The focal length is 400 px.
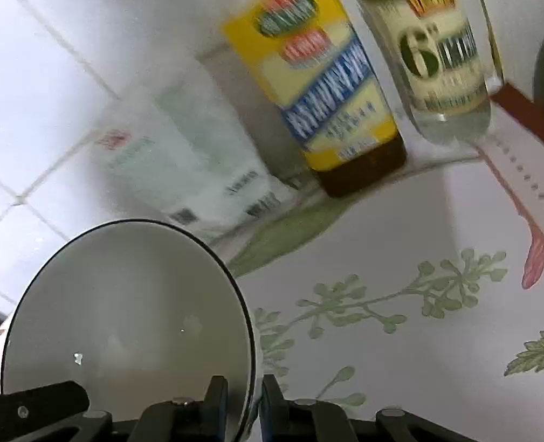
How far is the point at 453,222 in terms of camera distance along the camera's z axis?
251 millimetres

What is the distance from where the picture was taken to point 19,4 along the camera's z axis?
230 mm

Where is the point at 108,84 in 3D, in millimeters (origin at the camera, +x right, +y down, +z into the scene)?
(-127, -114, 293)

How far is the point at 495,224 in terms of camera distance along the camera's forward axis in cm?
23.4

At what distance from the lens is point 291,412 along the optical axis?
0.309 feet

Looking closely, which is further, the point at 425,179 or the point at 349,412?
the point at 425,179

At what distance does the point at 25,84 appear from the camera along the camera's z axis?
0.900ft

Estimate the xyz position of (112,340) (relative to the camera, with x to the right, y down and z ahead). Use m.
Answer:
(-0.070, 0.051, 0.162)

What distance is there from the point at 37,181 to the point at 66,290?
23.6 cm

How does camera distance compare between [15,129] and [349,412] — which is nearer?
[349,412]

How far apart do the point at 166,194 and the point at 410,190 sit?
0.607ft

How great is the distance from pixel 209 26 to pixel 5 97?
179 millimetres

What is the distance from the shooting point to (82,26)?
0.256m

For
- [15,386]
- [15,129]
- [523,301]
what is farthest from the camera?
[15,129]

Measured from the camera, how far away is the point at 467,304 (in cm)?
21.0

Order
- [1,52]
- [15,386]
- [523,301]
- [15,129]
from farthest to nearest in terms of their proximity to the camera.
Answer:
1. [15,129]
2. [1,52]
3. [523,301]
4. [15,386]

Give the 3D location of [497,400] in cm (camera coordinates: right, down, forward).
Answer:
(11.7, 8.4, 16.7)

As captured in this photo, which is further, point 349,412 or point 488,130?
point 488,130

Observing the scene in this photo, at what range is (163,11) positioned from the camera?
26.2 cm

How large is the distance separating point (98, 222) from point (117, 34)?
0.638 ft

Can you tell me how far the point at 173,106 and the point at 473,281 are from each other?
236 millimetres

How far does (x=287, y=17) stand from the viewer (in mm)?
221

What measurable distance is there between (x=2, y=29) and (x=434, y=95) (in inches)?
12.78
